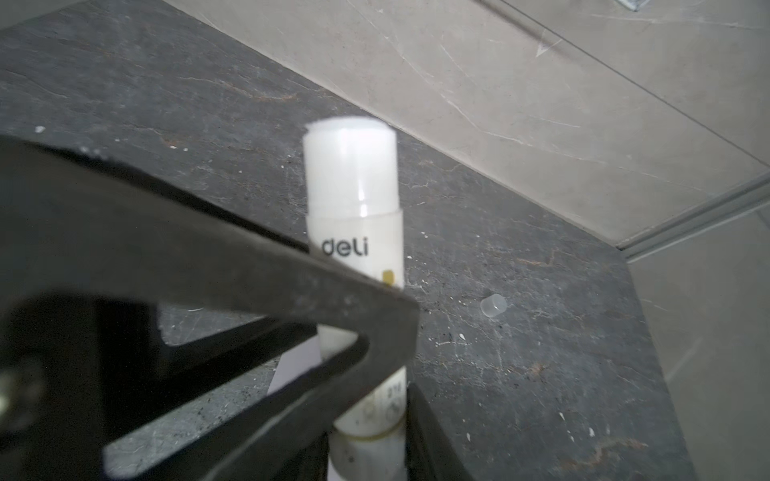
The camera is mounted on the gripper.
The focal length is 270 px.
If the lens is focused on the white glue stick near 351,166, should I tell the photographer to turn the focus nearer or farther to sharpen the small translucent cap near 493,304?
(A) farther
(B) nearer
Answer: (A)
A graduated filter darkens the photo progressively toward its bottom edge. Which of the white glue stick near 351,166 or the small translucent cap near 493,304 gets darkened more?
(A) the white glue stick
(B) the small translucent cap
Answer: (B)
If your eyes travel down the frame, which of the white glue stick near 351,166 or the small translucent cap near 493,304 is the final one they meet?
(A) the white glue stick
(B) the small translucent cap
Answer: (B)
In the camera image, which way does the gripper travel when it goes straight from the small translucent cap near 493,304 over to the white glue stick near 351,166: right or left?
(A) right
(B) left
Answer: (B)
